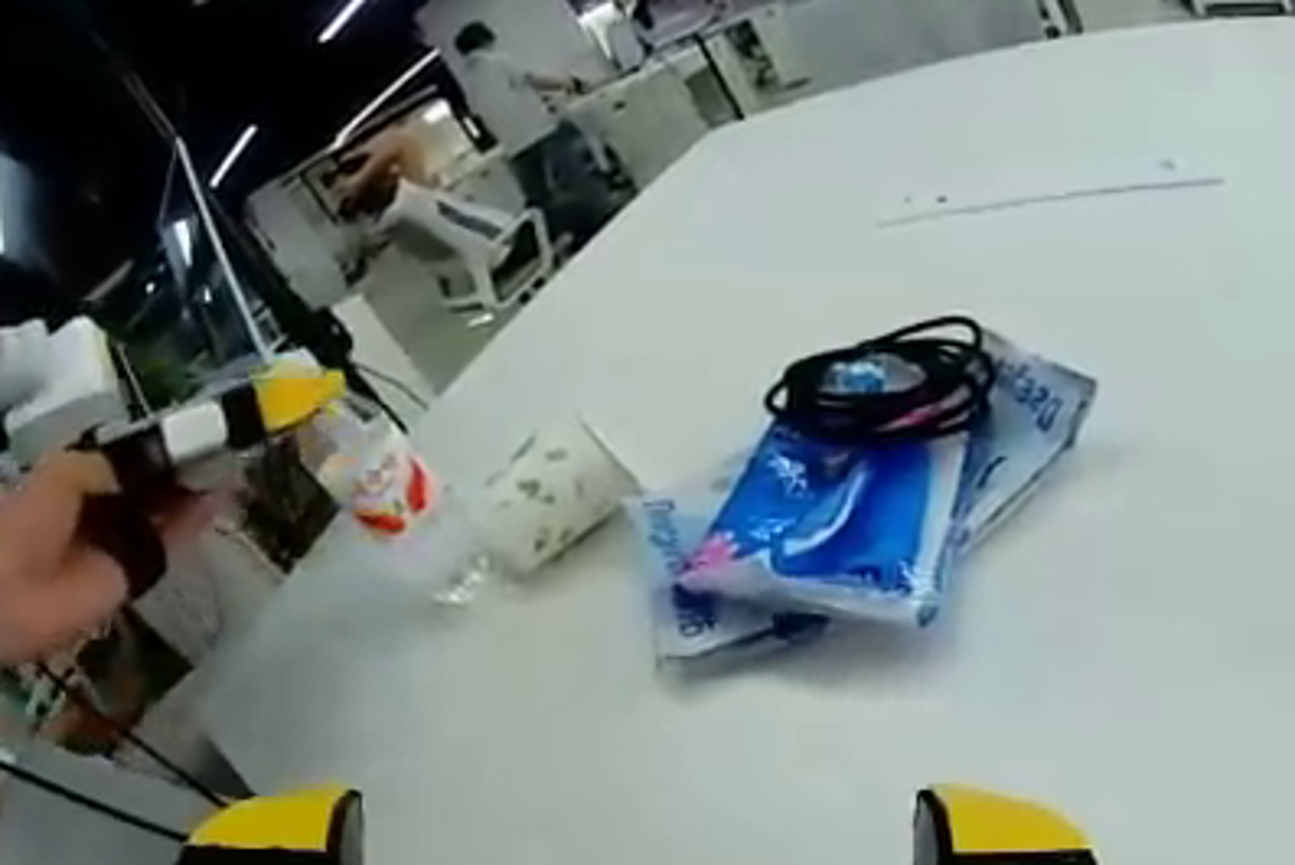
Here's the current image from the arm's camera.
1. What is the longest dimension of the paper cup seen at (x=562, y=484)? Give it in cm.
approx. 8.4 cm
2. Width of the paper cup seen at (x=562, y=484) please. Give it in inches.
approx. 2.2 in
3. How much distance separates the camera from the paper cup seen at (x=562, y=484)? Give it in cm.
approx. 35.5 cm
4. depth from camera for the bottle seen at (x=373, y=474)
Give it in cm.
approx. 36.7 cm
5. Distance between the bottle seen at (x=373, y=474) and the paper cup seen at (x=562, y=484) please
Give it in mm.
approx. 109 mm
